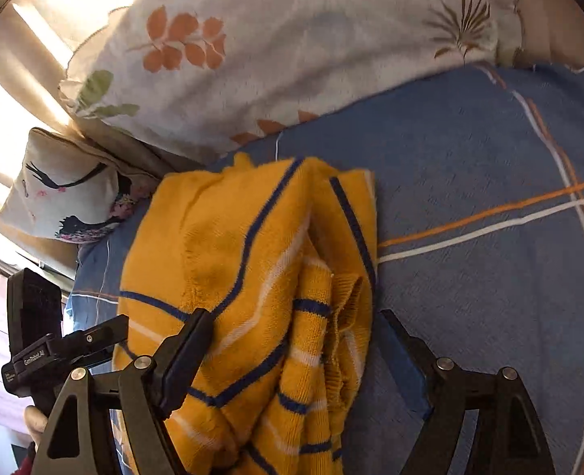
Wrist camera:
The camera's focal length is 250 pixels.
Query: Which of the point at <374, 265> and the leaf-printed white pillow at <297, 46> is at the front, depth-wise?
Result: point at <374, 265>
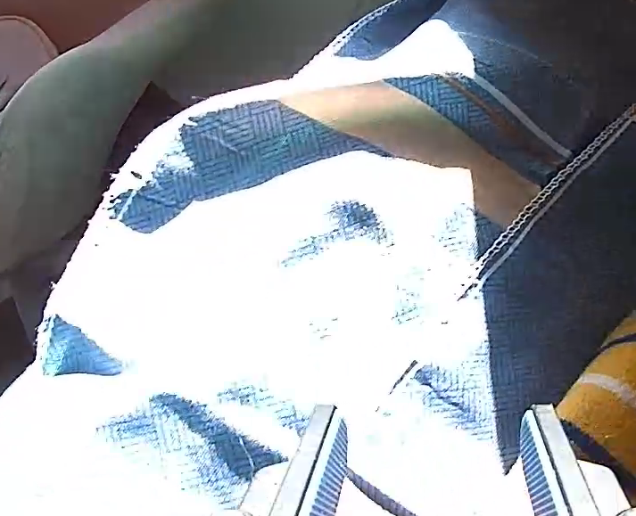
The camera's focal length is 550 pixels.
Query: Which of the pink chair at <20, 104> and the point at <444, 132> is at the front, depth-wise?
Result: point at <444, 132>
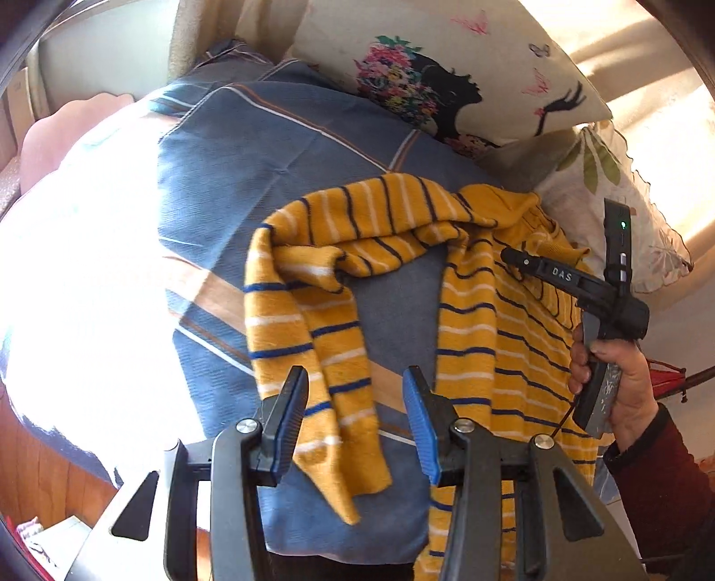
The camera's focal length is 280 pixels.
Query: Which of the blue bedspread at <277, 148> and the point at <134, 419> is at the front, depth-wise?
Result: point at <134, 419>
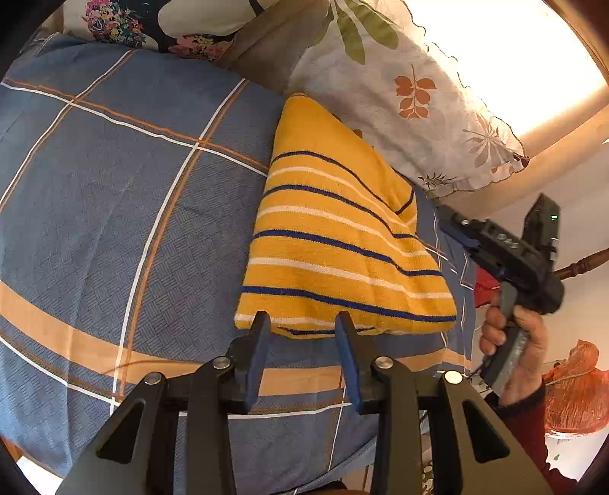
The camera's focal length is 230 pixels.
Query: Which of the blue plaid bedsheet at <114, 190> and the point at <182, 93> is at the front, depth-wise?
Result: blue plaid bedsheet at <114, 190>
